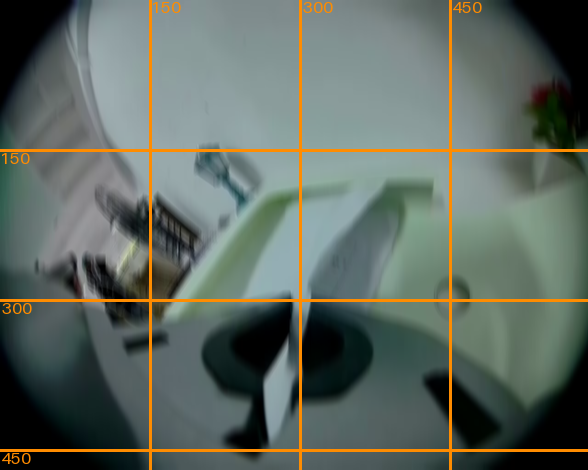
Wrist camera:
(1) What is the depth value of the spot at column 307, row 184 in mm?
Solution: That's 155mm.
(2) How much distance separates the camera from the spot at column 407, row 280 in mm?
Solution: The spot at column 407, row 280 sits about 92mm away.
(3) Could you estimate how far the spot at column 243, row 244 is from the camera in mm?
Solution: Its depth is about 174mm.
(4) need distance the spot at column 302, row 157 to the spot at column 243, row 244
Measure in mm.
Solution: My estimate is 189mm.
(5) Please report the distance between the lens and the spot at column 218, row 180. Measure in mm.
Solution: 297mm.
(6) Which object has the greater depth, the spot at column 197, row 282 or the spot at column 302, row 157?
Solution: I'd go with the spot at column 302, row 157.
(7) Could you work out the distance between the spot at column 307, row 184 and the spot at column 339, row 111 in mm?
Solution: Estimated: 125mm.
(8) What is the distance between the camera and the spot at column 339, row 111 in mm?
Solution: The spot at column 339, row 111 sits about 154mm away.
